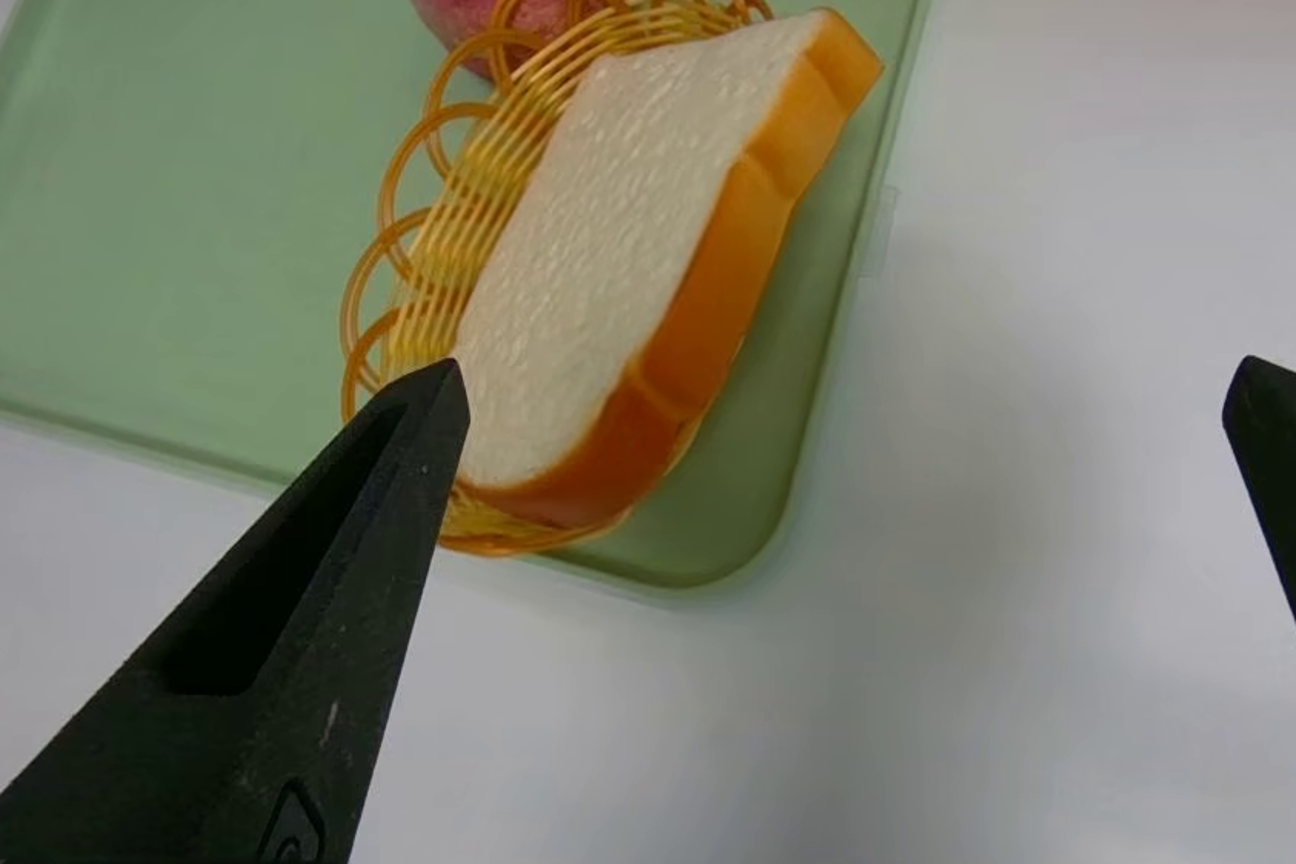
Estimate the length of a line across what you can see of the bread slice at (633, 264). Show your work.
Actual span: about 13.0 cm
Edge pixels: (509, 512), (755, 25)
Span in pixels = sqrt((755 - 509)^2 + (512 - 25)^2) = 546 px
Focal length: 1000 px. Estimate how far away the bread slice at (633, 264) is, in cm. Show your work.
Distance from the camera = focal length * actual span / span in pixels = 1000 * 13.0 / 546 = 23.8 cm
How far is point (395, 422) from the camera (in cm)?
10.5
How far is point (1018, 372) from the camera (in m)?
0.286
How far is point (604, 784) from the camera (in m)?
0.284
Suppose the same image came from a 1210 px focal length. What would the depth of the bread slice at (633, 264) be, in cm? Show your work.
Distance from the camera = focal length * actual span / span in pixels = 1210 * 13.0 / 546 = 28.8 cm
